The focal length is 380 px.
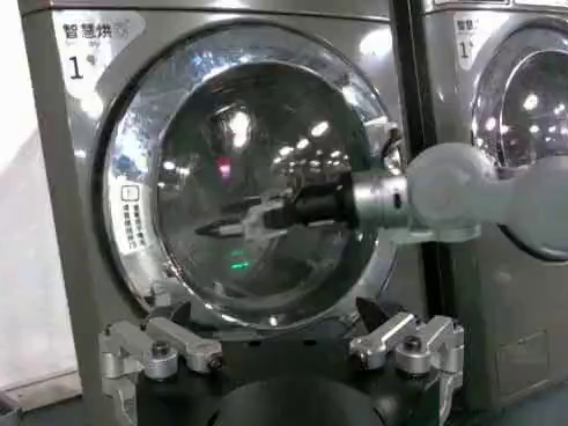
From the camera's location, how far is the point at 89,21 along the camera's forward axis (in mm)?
534

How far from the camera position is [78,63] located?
0.528m

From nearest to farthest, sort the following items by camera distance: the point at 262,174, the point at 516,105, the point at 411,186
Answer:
the point at 411,186, the point at 262,174, the point at 516,105

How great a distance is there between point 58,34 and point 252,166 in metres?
0.355

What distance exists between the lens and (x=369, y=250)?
2.432 ft

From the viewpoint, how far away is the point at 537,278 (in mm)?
985

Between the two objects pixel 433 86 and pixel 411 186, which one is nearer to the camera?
pixel 411 186

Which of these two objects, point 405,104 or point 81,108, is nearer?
point 81,108

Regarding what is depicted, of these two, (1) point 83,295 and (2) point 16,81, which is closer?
(1) point 83,295

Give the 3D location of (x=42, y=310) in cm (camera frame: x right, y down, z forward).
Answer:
(-78.1, 31.6, 117.5)

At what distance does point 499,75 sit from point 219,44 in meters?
0.707

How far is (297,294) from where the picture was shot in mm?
726

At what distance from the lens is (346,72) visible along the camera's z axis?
0.732 metres

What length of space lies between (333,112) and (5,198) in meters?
1.034

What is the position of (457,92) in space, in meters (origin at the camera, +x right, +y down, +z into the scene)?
(0.394, -0.275, 0.896)

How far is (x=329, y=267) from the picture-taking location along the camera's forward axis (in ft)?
2.457

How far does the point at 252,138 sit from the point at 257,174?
0.215ft

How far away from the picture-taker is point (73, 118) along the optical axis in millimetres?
528

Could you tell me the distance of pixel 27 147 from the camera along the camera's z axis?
3.743 feet

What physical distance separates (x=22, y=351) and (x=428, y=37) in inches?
56.90

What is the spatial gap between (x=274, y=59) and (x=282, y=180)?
21.1 centimetres

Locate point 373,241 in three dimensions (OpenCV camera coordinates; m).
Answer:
(0.169, 0.055, 0.744)

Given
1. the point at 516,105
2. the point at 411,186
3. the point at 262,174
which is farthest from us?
the point at 516,105
